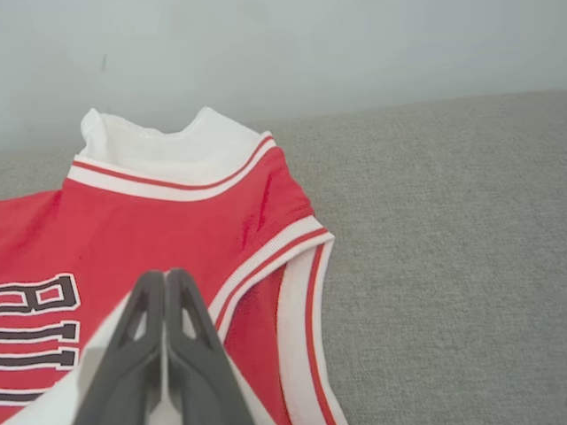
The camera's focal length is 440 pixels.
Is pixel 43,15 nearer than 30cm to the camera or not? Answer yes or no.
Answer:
no
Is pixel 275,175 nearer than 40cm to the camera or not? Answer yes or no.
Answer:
yes
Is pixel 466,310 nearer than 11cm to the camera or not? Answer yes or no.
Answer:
no
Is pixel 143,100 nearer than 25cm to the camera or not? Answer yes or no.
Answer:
no
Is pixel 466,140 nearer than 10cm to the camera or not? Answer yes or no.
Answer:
no
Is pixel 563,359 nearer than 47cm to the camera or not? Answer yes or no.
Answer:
yes
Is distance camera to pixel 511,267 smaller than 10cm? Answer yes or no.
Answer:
no
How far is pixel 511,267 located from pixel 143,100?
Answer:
They're about 38.6cm apart.
